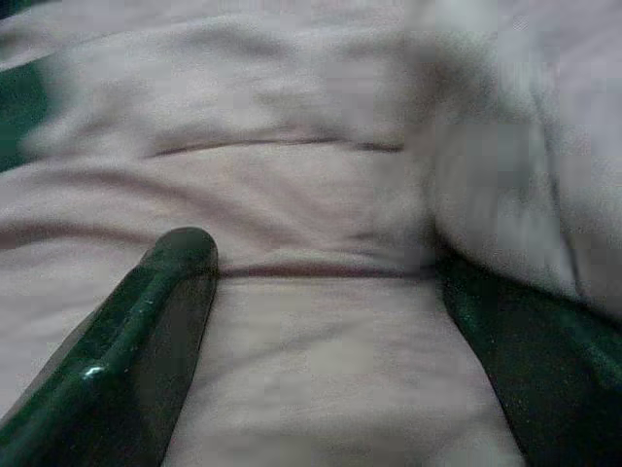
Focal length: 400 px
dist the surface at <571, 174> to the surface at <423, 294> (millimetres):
45
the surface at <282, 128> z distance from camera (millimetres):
110
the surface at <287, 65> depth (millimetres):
116
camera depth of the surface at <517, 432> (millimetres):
70
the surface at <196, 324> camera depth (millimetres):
84
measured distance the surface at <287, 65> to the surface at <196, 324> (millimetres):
77
